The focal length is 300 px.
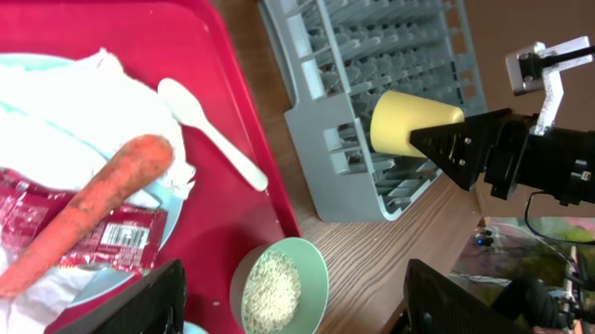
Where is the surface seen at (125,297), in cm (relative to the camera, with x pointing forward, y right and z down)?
(6.8, -3.9, 2.9)

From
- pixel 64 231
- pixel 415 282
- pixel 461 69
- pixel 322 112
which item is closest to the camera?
pixel 415 282

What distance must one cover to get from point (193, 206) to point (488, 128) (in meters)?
0.28

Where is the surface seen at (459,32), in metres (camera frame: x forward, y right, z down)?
(0.634, 0.343, -0.288)

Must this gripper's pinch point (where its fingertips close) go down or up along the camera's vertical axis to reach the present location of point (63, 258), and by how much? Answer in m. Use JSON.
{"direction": "down", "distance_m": 0.033}

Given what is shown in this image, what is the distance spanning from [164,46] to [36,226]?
7.53 inches

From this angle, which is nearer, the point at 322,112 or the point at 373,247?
the point at 322,112

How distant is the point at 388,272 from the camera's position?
1.718ft

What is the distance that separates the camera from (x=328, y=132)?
1.195ft

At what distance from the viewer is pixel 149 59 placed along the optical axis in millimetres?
287

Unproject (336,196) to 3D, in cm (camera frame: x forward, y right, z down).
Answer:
(38.8, 4.9, 3.6)

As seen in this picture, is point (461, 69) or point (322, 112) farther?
point (461, 69)

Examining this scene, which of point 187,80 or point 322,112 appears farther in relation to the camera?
point 322,112

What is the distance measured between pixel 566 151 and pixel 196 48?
0.36 m

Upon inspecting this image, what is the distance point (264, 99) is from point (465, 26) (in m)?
0.51

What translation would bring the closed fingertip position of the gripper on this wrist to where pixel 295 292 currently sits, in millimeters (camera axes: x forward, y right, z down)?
(267, -2, 116)

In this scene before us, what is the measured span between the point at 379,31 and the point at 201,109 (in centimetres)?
37.5

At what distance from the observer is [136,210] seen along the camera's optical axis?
0.838 feet

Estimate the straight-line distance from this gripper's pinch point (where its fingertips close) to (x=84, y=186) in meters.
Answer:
0.21

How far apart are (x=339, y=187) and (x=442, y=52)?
47.1 centimetres

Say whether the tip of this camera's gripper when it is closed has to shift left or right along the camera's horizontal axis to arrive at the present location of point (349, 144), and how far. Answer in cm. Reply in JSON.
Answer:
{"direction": "right", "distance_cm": 6.1}

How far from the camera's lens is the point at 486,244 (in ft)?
7.64

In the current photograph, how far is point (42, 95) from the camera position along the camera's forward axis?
0.22 metres

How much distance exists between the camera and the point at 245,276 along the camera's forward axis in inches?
11.46

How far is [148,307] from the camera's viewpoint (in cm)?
7.3

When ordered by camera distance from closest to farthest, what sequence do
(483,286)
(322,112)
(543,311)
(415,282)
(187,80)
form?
(415,282)
(187,80)
(322,112)
(543,311)
(483,286)

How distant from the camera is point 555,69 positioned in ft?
0.80
